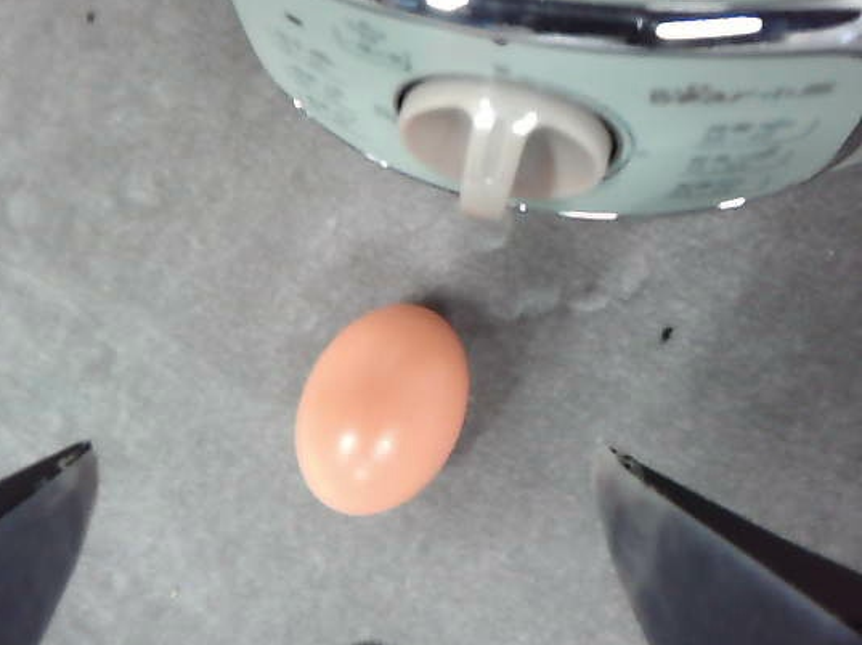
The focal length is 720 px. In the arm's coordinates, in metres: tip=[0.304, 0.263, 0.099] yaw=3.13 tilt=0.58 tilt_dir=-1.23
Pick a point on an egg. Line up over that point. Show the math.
Egg: pixel (382, 411)
Spot straight below the gripper: (400, 460)
Error right in the image ~ -0.005 m
Error up in the image ~ 0.012 m
Image right, in the arm's axes = (cos(yaw), sin(yaw)) = (cos(3.13), sin(3.13)) = (-1.000, 0.012)
Image up, in the arm's axes = (-sin(yaw), cos(yaw)) = (-0.012, -1.000)
Move = error right * image right + error up * image up = -0.005 * (-1.000, 0.012) + 0.012 * (-0.012, -1.000) = (0.005, -0.012) m
Goal = tip + move = (0.304, 0.263) + (0.005, -0.012) = (0.309, 0.251) m
Distance to move = sqrt(0.005**2 + (-0.012)**2) = 0.013 m
Lined up already (within 0.02 m)? 0.013 < 0.02, so yes
